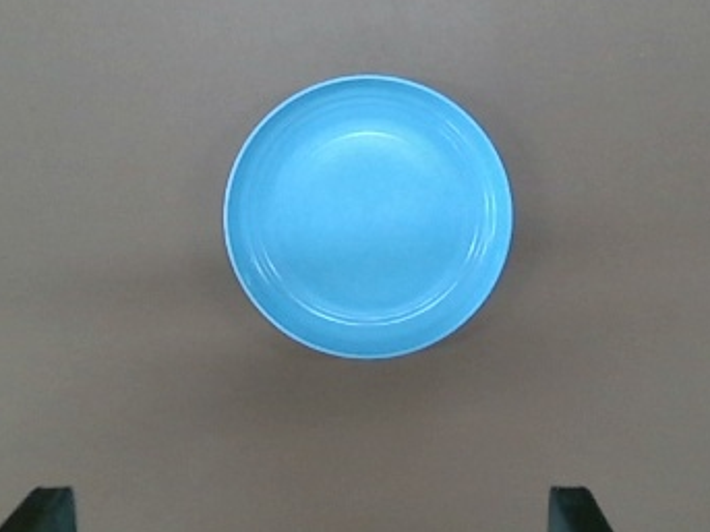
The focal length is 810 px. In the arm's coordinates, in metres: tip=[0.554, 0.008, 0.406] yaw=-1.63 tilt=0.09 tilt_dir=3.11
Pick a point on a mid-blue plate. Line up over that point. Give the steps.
Mid-blue plate: at (367, 216)
Spot straight below the gripper: (348, 188)
Offset right in the picture ≈ 0.013 m
Offset up in the picture ≈ -0.020 m
Picture right, in the arm's axes = (cos(yaw), sin(yaw)) = (cos(-1.63), sin(-1.63)) = (-0.059, -0.998)
Picture up, in the arm's axes = (-sin(yaw), cos(yaw)) = (0.998, -0.059)
Move = offset right × picture right + offset up × picture up = 0.013 × (-0.059, -0.998) + (-0.020) × (0.998, -0.059) = (-0.021, -0.012) m
Goal = tip + move = (0.554, 0.008) + (-0.021, -0.012) = (0.533, -0.004) m
Length of the move = √((-0.021)² + (-0.012)²) = 0.024 m
Lined up to begin with (within 0.02 m)? 0.024 ≥ 0.02, so no
